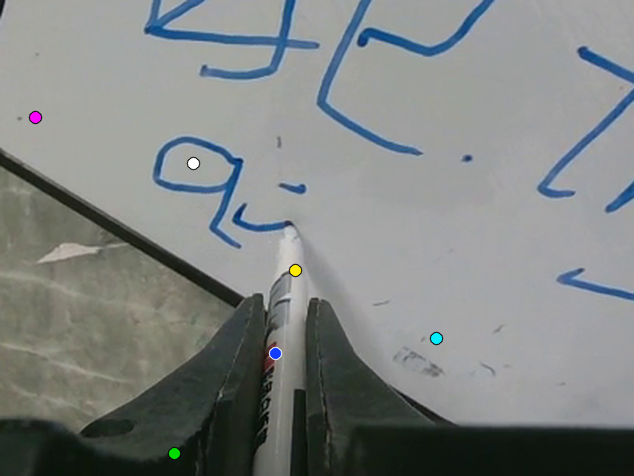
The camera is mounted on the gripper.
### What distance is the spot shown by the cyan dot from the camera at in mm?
203 millimetres

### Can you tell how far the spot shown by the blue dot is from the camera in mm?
129 millimetres

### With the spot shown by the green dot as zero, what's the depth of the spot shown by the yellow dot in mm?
100 millimetres

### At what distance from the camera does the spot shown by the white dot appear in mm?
195 millimetres

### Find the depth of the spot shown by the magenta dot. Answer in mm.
199 millimetres

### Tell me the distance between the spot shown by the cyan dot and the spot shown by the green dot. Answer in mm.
151 millimetres

